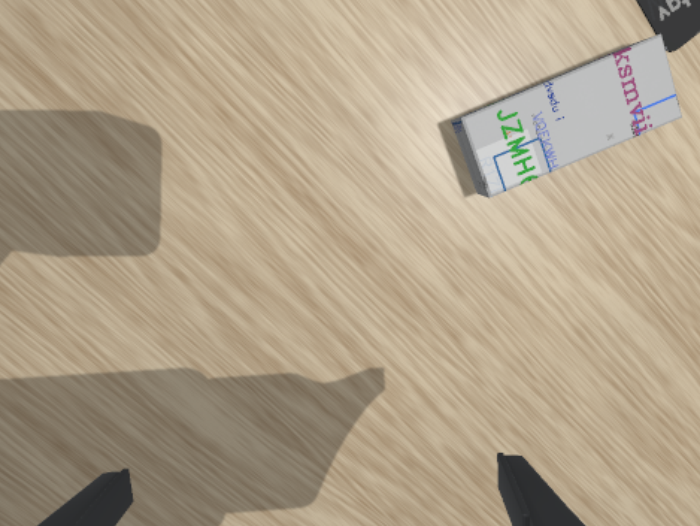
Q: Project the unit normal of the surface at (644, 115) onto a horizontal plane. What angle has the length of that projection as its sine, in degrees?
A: 0
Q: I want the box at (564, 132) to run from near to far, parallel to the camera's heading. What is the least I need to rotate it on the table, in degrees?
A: 69
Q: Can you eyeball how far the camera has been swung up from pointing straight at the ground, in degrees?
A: 13
